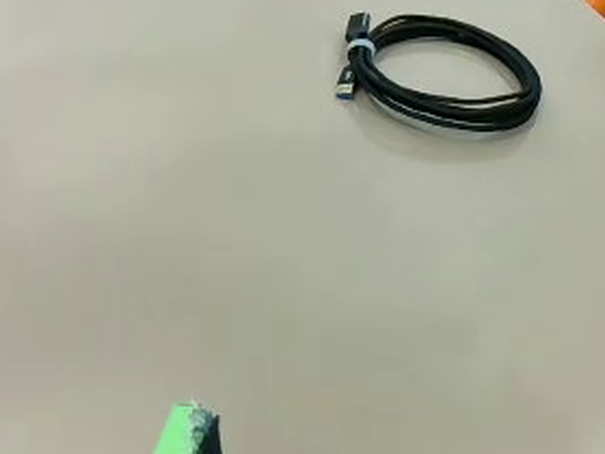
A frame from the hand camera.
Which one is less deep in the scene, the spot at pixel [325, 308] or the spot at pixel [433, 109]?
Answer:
spot at pixel [325, 308]
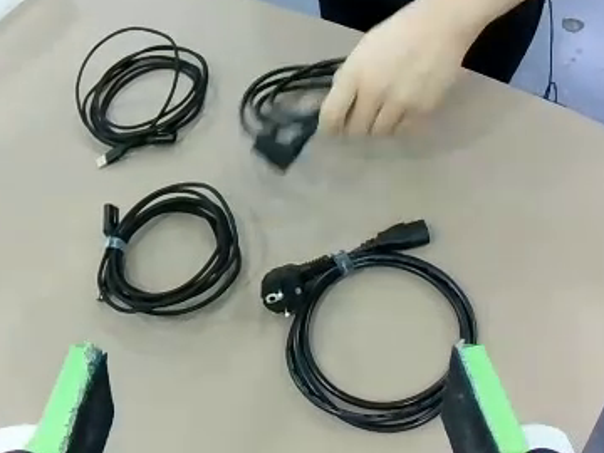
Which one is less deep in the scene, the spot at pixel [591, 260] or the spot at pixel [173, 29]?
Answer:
spot at pixel [591, 260]
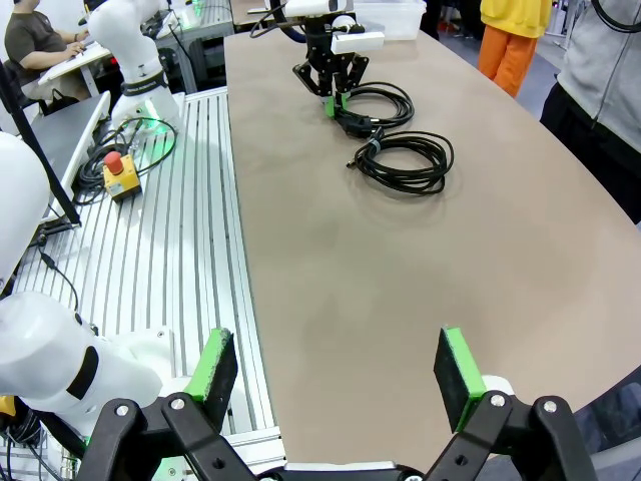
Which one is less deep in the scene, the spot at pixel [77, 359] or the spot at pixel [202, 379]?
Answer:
spot at pixel [202, 379]
